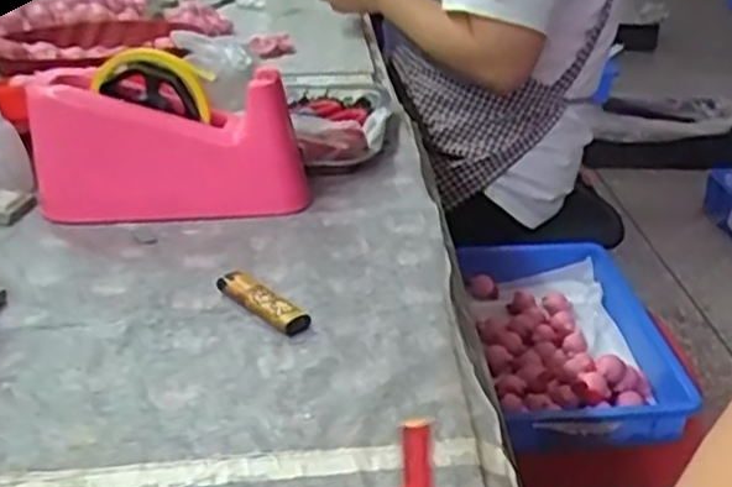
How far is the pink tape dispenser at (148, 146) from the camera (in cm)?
63.3
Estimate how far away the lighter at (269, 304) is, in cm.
53.0
